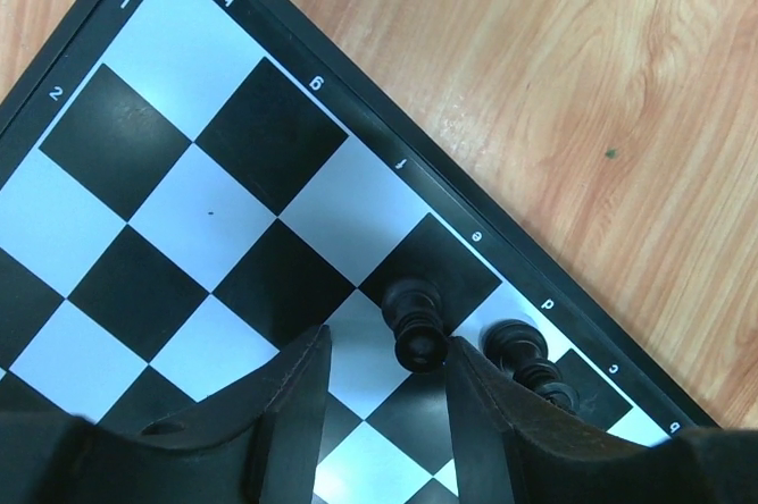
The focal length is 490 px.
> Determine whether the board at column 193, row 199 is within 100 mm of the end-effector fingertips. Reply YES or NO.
YES.
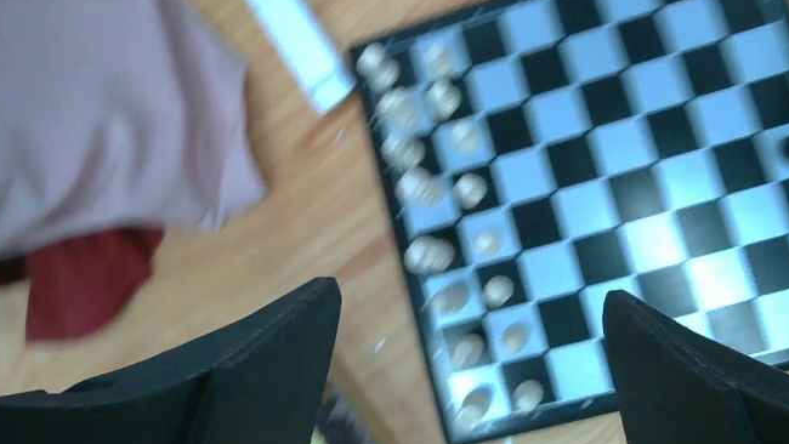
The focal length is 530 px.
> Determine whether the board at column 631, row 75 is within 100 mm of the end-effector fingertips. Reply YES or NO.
NO.
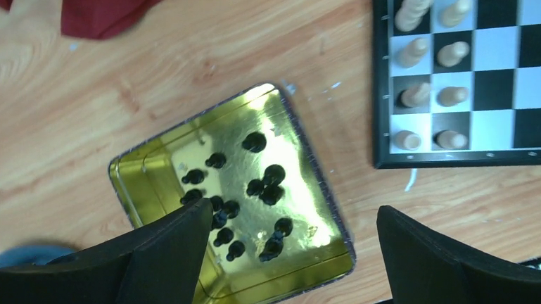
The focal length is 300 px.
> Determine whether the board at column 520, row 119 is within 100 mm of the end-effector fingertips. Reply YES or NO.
NO.
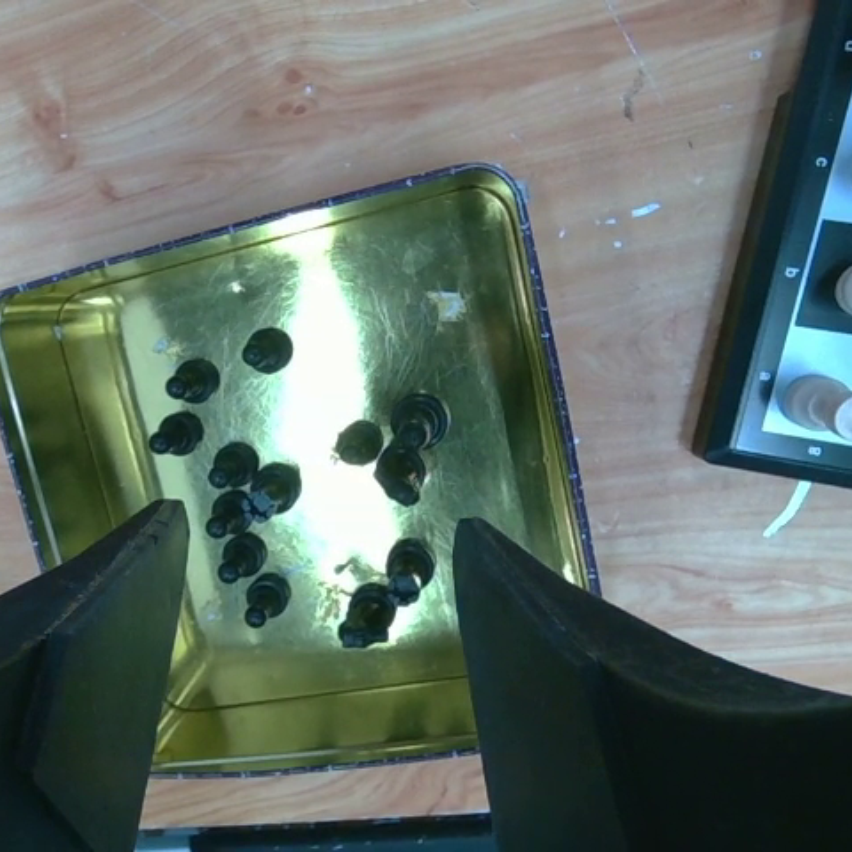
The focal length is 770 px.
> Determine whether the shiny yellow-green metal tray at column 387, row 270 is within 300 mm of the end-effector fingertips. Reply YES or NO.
YES.
